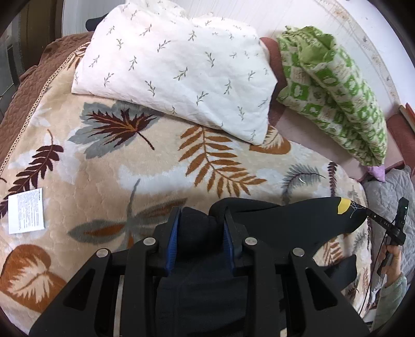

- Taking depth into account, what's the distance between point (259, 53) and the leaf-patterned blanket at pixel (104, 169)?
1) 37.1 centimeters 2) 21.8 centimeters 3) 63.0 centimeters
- 1)
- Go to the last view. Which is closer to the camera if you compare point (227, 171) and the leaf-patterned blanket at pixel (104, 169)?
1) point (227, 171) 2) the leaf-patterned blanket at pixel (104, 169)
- 2)
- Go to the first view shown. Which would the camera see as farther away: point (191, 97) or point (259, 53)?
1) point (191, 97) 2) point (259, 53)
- 2)
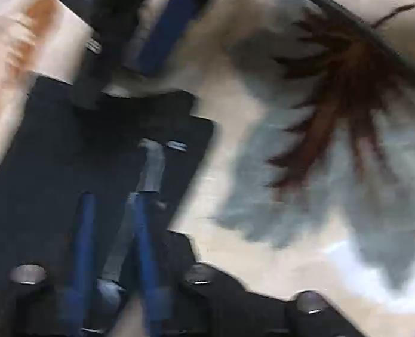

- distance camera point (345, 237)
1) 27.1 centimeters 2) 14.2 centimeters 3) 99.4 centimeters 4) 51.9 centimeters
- 2)
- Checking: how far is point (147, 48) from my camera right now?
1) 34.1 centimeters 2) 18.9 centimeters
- 2)
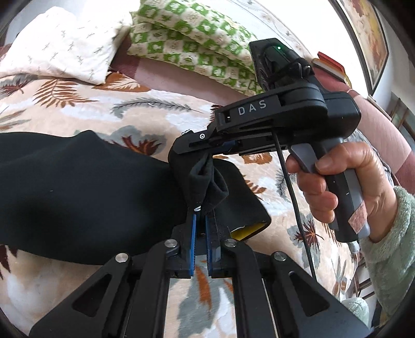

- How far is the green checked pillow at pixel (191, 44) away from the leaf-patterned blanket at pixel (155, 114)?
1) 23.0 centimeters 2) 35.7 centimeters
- 1)
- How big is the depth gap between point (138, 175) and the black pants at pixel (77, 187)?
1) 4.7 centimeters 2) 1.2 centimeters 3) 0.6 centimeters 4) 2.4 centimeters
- 1)
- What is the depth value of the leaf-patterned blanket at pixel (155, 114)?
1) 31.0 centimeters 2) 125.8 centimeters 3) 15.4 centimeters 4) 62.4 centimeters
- 1)
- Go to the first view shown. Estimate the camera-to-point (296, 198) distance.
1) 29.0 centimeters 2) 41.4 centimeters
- 1)
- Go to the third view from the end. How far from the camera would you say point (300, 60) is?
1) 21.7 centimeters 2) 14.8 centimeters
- 1)
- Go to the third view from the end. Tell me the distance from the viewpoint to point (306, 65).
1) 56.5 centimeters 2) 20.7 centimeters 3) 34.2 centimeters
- 2)
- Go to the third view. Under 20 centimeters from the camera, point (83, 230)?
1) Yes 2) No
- 1)
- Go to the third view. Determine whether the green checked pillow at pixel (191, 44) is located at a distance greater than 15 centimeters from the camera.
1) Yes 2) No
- 1)
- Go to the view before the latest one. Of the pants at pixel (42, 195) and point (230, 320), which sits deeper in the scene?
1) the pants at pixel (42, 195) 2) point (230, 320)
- 1)
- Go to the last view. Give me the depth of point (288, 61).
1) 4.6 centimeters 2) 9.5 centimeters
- 2)
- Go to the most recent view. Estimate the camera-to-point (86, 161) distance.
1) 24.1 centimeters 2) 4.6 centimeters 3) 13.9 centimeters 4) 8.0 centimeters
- 3)
